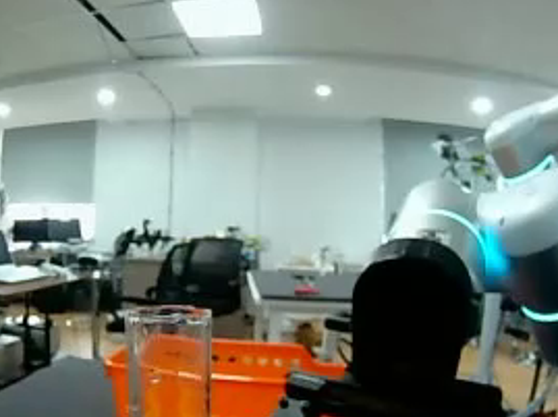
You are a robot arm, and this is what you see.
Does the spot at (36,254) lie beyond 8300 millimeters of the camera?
No.

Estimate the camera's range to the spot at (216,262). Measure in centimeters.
Maybe 335.3 centimeters.

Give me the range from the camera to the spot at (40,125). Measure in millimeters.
5289 millimeters from the camera.

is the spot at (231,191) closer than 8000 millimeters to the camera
Yes.

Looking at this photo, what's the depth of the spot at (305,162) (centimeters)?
Depth: 538.2 centimeters.

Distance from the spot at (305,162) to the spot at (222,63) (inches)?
Around 74.8 inches.

